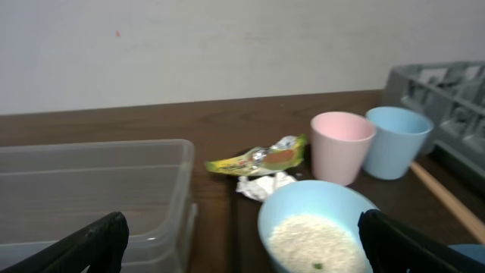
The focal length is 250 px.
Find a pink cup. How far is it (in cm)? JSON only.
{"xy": [342, 130], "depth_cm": 33.9}
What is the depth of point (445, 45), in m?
0.593
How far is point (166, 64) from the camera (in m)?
0.561
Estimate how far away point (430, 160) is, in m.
0.374
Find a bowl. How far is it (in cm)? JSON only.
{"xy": [315, 197], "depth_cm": 27.5}
